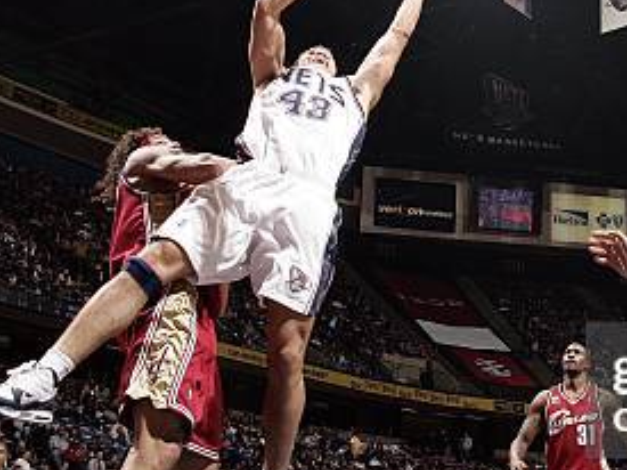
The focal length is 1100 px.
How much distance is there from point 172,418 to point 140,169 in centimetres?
90

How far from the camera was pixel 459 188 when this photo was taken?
1048 inches

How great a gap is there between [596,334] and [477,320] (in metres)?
3.85

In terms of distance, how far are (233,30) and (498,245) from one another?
891cm

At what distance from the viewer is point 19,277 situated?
20102 millimetres

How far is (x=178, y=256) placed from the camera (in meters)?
3.84

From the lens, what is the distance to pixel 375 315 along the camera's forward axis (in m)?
27.7

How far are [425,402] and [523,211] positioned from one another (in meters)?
5.23

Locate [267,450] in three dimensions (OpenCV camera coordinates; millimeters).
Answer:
(-169, 821, 4267)

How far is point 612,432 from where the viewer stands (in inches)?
327

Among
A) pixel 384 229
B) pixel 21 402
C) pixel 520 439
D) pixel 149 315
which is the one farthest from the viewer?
pixel 384 229

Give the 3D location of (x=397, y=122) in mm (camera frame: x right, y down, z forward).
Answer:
(2065, -2756, 26918)

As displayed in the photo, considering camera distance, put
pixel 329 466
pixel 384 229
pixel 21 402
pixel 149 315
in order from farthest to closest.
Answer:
pixel 384 229 > pixel 329 466 > pixel 149 315 > pixel 21 402

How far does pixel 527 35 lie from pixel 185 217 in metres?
20.4

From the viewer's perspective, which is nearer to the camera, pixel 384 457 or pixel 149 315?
pixel 149 315

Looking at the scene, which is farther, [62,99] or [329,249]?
[62,99]

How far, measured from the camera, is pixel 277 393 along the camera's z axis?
412 centimetres

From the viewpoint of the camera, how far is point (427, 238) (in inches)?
1041

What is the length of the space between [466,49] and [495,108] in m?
1.66

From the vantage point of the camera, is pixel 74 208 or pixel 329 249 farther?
pixel 74 208

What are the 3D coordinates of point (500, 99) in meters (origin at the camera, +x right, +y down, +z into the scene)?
(4.23, -3.08, 24.75)

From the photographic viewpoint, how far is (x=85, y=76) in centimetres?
2414

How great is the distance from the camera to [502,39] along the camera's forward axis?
77.4 feet
